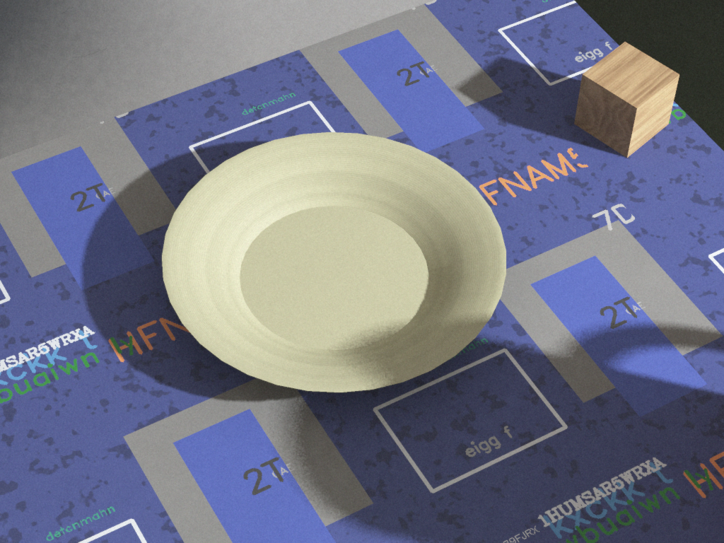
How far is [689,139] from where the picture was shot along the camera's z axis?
746mm

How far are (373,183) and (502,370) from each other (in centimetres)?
10.7

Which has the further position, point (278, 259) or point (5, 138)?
point (5, 138)

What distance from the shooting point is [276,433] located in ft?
2.088

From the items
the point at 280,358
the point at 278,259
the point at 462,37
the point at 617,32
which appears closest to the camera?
the point at 280,358

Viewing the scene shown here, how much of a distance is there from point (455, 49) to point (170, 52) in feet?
0.446

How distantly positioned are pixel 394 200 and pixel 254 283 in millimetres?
74

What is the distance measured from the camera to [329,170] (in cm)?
71.3

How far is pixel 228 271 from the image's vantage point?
68.1 cm

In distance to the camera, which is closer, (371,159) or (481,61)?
(371,159)

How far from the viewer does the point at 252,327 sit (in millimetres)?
661

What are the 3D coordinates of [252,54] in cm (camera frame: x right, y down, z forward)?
(-5.2, -10.3, 77.9)

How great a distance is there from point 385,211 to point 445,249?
0.116 ft

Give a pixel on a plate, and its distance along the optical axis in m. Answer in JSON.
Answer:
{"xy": [334, 261], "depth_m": 0.689}

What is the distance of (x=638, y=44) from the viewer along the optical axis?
1.286 metres

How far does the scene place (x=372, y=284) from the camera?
2.235ft

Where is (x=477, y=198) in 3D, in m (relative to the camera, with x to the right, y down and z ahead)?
(0.049, -0.031, 0.695)

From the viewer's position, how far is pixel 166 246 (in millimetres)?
674
